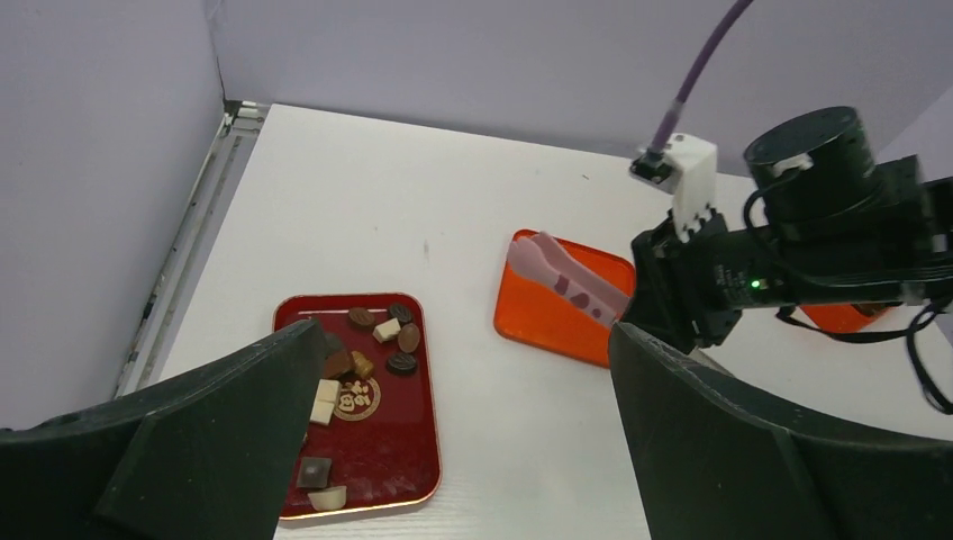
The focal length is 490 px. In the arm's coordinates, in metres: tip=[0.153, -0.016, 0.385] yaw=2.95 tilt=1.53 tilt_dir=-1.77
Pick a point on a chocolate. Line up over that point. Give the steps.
Chocolate: pixel (408, 338)
Going straight down, the gripper lands at: (399, 536)
Error right in the image ≈ -0.012 m
Error up in the image ≈ 0.201 m
Image right, in the arm's axes = (cos(yaw), sin(yaw)) = (cos(2.95), sin(2.95)) = (-0.982, 0.190)
Image up, in the arm's axes = (-sin(yaw), cos(yaw)) = (-0.190, -0.982)
Move = error right * image right + error up * image up = -0.012 * (-0.982, 0.190) + 0.201 * (-0.190, -0.982) = (-0.026, -0.200) m
Goal = tip + move = (0.153, -0.016) + (-0.026, -0.200) = (0.127, -0.216) m
Distance to move = sqrt((-0.026)^2 + (-0.200)^2) = 0.202 m
Lined up before moving (within 0.02 m)? 0.202 >= 0.02, so no
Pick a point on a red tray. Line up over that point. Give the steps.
Red tray: pixel (382, 449)
Going straight down, the gripper lands at: (399, 536)
Error right in the image ≈ -0.025 m
Error up in the image ≈ 0.079 m
Image right, in the arm's axes = (cos(yaw), sin(yaw)) = (cos(2.95), sin(2.95)) = (-0.982, 0.190)
Image up, in the arm's axes = (-sin(yaw), cos(yaw)) = (-0.190, -0.982)
Move = error right * image right + error up * image up = -0.025 * (-0.982, 0.190) + 0.079 * (-0.190, -0.982) = (0.010, -0.082) m
Goal = tip + move = (0.153, -0.016) + (0.010, -0.082) = (0.163, -0.098) m
Distance to move = sqrt(0.010^2 + (-0.082)^2) = 0.083 m
Lined up before moving (within 0.02 m)? 0.083 >= 0.02, so no
